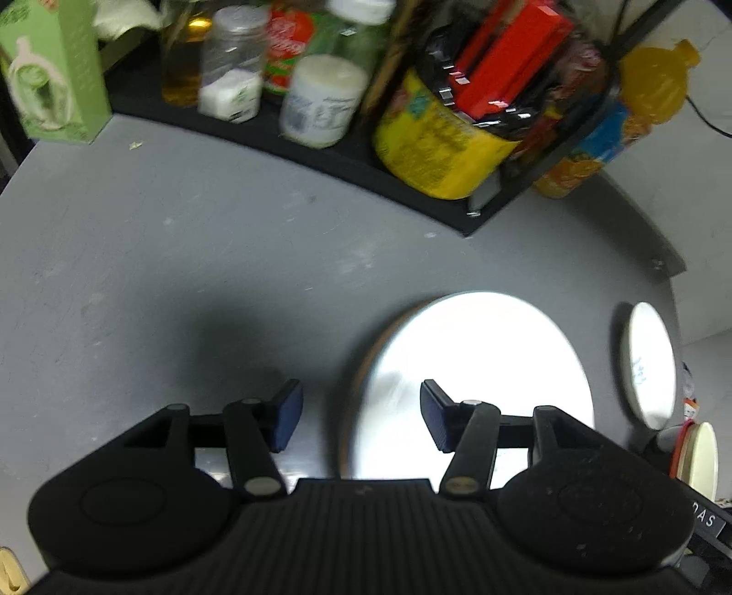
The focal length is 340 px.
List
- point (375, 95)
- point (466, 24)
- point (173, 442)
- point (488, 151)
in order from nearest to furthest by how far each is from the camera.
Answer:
point (173, 442)
point (466, 24)
point (488, 151)
point (375, 95)

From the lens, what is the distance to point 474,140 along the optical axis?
7.59 inches

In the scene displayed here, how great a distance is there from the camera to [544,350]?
0.22m

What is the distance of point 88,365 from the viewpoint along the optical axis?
154 millimetres

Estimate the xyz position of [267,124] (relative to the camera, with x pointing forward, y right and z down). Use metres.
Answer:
(0.239, -0.077, -0.147)

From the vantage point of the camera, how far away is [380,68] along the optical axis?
0.21 meters

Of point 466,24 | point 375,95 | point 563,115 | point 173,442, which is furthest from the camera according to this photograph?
point 563,115

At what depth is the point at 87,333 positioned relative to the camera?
159 mm

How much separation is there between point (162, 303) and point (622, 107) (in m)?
0.43

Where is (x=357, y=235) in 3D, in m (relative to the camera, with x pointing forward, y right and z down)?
(0.246, -0.004, -0.053)

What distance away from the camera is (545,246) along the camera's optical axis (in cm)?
32.9

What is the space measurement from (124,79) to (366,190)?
25.1cm

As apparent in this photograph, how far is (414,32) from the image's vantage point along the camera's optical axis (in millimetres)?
183

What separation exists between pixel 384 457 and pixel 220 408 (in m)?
0.10

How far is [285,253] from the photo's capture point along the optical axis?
222 mm

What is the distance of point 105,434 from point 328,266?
0.18 metres

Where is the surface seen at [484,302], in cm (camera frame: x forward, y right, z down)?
(21.0, 7.8, -0.3)

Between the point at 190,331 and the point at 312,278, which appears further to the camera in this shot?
the point at 312,278

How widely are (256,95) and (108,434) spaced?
25.4 centimetres

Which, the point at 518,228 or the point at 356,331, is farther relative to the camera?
the point at 518,228

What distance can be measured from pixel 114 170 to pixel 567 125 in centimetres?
43.4

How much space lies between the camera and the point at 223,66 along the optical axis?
173mm

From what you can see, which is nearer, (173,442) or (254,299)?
(173,442)
